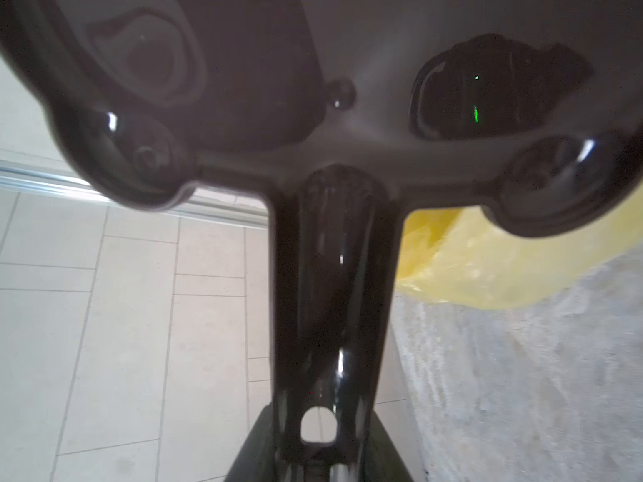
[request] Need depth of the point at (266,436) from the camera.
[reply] About 6.8 centimeters
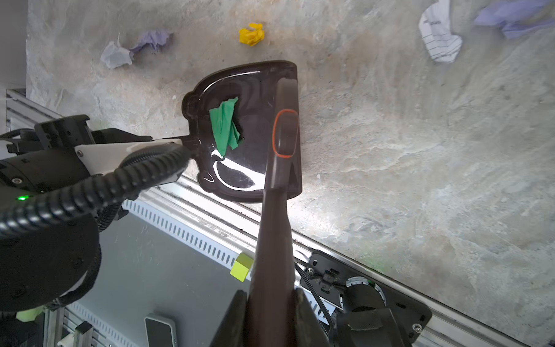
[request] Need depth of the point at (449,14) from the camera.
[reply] About 28.9 centimeters
